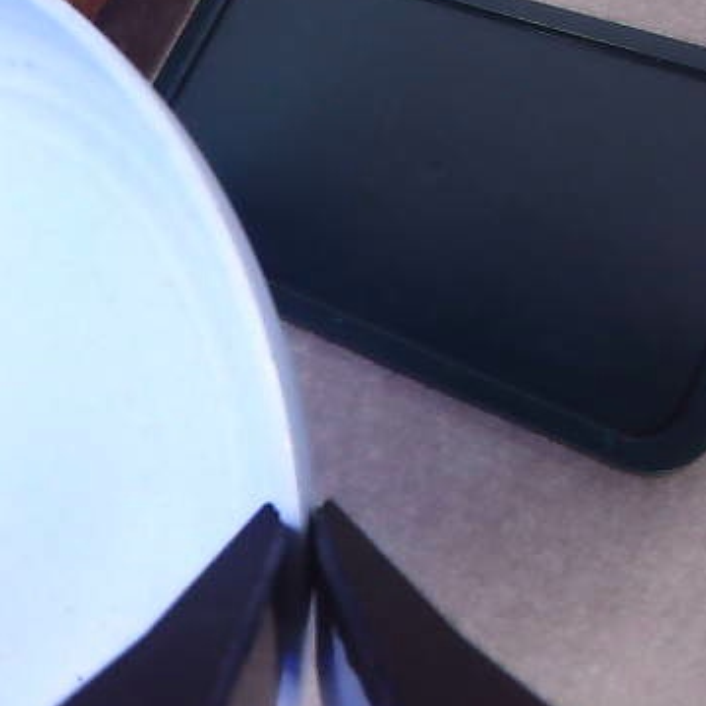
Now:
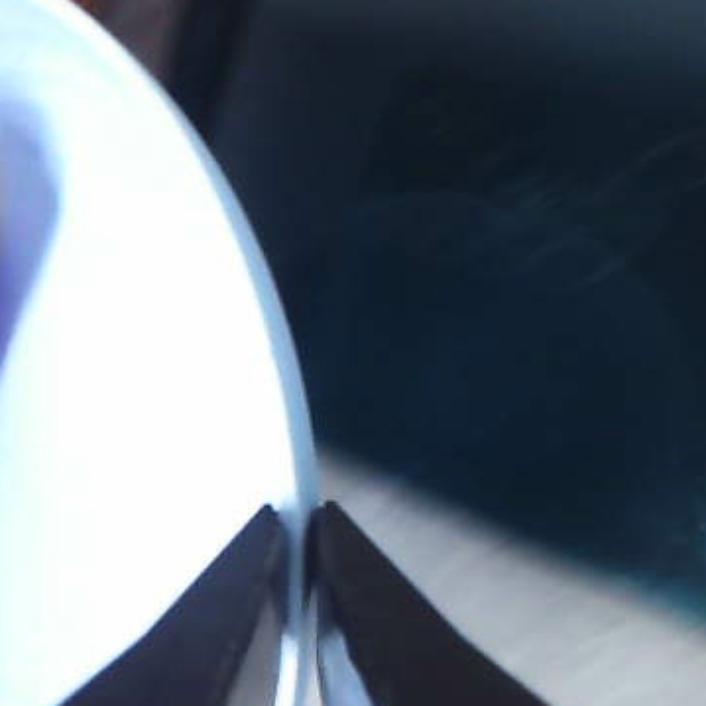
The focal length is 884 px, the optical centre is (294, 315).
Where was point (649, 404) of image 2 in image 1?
[508, 292]
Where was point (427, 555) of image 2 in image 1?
[342, 379]
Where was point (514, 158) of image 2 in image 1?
[448, 138]
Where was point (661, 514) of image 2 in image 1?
[505, 356]
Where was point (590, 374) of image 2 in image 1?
[475, 271]
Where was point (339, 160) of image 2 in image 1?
[326, 117]
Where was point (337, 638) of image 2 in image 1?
on the gripper
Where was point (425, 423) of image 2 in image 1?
[359, 291]
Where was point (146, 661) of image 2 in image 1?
on the gripper
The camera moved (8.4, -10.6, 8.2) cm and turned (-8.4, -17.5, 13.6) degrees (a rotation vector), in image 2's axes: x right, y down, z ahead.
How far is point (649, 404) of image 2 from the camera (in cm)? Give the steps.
In image 1: (508, 292)
Lens distortion: small
Corrected for the turn = (508, 292) rotated by (8.4, 17.5, -13.6) degrees = (802, 56)
Disparity in y = 56 - 404 = -348 px
Pixels from centre = 56 - 315 = -259 px
Depth = (focal length * move down - pixels from centre * move ahead) / disparity = (884 * (-10.6) - (-259) * 8.2) / (-348) = (-9370.4 - (-2123.8)) / (-348) = -7246.6 / (-348) = 20.8 cm
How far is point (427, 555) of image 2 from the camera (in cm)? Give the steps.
In image 1: (342, 379)
Lens distortion: small
Corrected for the turn = (342, 379) rotated by (8.4, 17.5, -13.6) degrees = (624, 202)
Disparity in y = 202 - 555 = -353 px
Pixels from centre = 202 - 315 = -113 px
Depth = (focal length * move down - pixels from centre * move ahead) / disparity = (884 * (-10.6) - (-113) * 8.2) / (-353) = (-9370.4 - (-926.6)) / (-353) = -8443.8 / (-353) = 23.9 cm
